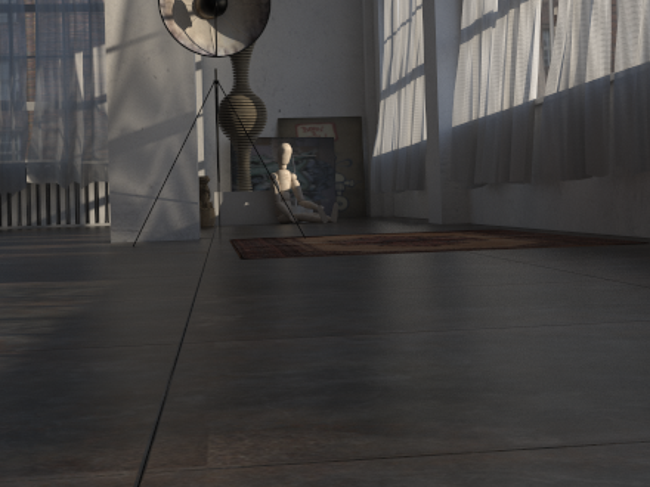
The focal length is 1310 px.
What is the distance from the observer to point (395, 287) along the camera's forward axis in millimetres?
3526

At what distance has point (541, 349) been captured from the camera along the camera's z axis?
2005 millimetres

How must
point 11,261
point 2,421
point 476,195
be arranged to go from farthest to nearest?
point 476,195 > point 11,261 > point 2,421

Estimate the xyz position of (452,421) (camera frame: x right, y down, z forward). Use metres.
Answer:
(0.14, 0.19, 1.40)

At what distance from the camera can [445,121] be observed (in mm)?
11200

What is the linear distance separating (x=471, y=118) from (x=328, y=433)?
9.08m

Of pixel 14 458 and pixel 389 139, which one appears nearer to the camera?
pixel 14 458

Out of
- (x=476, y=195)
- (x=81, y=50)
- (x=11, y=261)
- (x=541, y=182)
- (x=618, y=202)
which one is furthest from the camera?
(x=81, y=50)

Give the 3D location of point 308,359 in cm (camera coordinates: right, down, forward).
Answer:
(-2, 17, 200)

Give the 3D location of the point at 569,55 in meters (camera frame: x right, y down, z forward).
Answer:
(1.35, -1.04, 7.10)

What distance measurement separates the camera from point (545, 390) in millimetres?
1586

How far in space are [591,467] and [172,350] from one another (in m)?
1.16

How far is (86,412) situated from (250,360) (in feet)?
1.54

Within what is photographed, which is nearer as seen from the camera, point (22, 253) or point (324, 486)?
point (324, 486)

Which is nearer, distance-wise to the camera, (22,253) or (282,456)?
(282,456)

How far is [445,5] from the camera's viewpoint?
11.2 metres

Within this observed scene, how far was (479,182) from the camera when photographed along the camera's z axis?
381 inches

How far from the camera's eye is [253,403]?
5.19 ft

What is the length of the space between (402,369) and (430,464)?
651 mm

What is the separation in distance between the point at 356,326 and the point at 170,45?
6741 millimetres

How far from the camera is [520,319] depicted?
8.16ft

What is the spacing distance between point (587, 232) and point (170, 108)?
3067 millimetres

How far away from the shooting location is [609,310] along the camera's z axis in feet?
8.51
